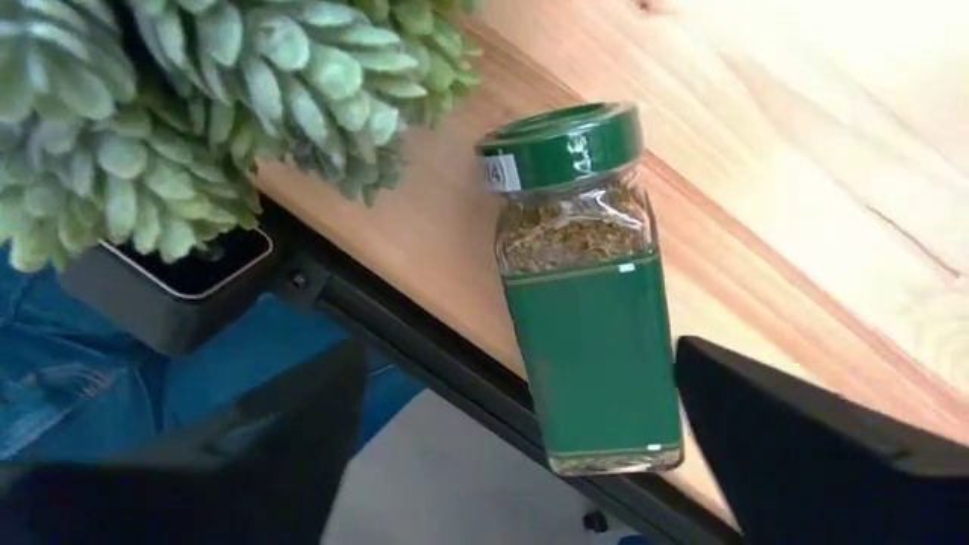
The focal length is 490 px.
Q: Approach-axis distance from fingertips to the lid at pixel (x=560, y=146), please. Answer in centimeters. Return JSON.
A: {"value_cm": 2}
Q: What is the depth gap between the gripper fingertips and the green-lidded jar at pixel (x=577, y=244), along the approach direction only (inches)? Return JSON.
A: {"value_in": 1}
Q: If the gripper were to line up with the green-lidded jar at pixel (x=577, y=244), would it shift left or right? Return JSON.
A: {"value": "right"}
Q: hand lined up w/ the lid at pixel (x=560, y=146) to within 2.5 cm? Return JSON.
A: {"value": false}
